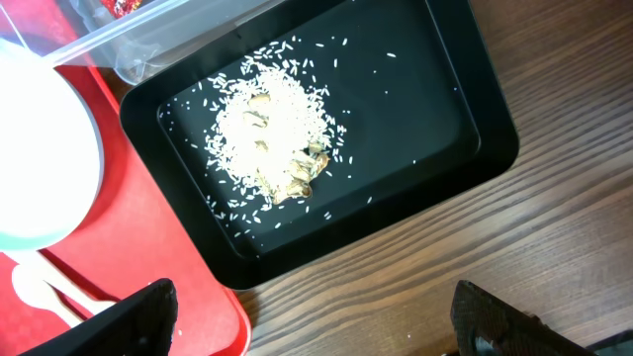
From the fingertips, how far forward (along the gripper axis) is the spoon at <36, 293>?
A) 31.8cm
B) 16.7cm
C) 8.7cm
B)

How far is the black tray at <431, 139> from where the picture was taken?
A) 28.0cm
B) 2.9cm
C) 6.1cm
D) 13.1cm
A)

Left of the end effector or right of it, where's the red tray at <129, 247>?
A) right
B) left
B)

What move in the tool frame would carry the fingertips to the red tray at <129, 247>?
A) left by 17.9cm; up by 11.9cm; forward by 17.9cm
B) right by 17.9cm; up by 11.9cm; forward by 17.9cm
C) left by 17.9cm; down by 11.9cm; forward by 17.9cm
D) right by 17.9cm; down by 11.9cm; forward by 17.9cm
C)

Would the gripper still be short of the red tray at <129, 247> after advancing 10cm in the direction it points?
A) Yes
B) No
A)

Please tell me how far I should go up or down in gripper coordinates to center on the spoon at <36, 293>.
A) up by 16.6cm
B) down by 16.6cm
B)

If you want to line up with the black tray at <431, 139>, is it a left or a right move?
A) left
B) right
B)

